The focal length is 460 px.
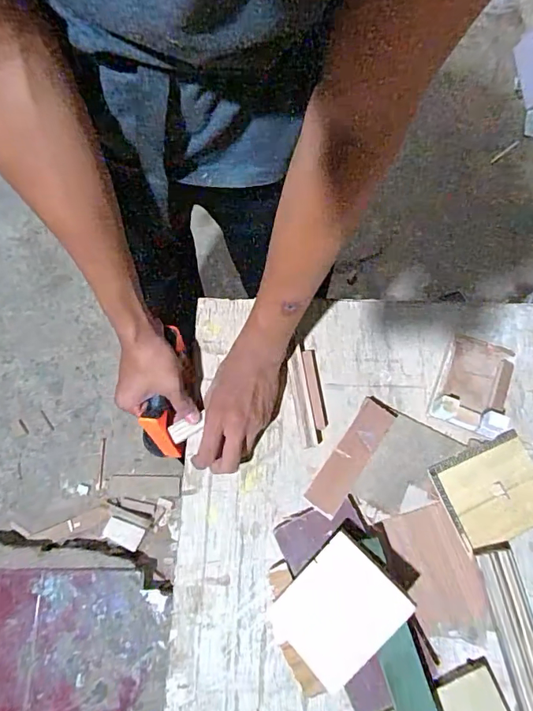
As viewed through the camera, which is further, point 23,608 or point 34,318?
point 34,318

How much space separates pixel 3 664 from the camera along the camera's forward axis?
0.980 m

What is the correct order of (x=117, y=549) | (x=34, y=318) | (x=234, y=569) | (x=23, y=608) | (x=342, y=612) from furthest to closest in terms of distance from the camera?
(x=34, y=318), (x=117, y=549), (x=23, y=608), (x=234, y=569), (x=342, y=612)

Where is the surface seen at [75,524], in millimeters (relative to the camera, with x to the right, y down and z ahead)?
(-480, 424, 1158)

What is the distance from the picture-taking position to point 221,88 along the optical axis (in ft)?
1.210

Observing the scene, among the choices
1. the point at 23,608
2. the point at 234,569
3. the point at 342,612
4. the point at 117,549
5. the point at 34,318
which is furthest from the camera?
the point at 34,318

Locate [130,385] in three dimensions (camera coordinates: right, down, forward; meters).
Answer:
(-0.149, 0.032, 0.505)

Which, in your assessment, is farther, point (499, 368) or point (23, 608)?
point (23, 608)

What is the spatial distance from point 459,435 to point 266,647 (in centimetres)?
31.7

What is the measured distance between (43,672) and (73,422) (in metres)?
0.568

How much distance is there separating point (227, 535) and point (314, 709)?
18.8 centimetres

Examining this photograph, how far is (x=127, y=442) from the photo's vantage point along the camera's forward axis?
4.083ft

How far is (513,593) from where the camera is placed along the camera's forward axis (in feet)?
1.574

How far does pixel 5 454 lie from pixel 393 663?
3.706 ft

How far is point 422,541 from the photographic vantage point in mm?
510

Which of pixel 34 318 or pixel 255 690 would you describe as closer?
pixel 255 690

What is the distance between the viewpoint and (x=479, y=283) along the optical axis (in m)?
1.486

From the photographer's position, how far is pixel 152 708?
975mm

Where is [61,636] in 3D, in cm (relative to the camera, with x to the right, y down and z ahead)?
(-44.4, 61.0, 100.1)

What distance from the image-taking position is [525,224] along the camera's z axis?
1.562 meters

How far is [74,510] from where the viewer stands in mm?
1179

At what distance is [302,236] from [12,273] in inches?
50.73

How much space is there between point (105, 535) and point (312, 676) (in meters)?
0.840
